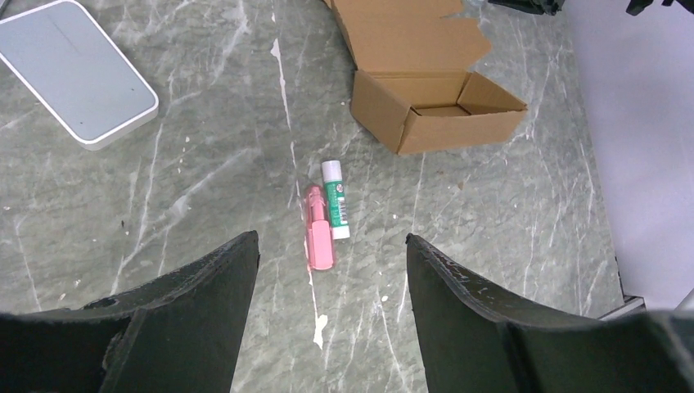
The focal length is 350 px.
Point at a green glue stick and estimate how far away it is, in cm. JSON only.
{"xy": [333, 186], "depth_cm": 36.8}
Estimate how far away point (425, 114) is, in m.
0.450
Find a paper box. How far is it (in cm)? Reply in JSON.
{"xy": [430, 106], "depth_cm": 46.0}
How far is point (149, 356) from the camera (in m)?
0.067
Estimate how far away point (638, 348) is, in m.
0.036
